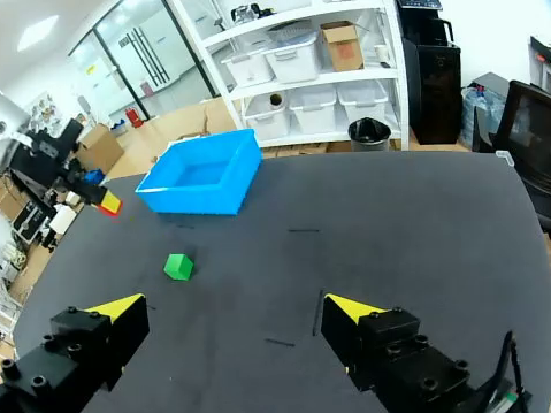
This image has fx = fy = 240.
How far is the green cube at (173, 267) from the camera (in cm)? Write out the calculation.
Physical span ≈ 4.5 cm
Endpoints: (163, 267), (192, 267)
Span in pixels = 192 − 163 = 29 px
Depth = focal length × physical span ÷ span in pixels = 240 × 4.5 ÷ 29 = 37.2 cm
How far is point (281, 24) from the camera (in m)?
1.20
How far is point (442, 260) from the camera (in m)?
0.22
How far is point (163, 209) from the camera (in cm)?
49.5
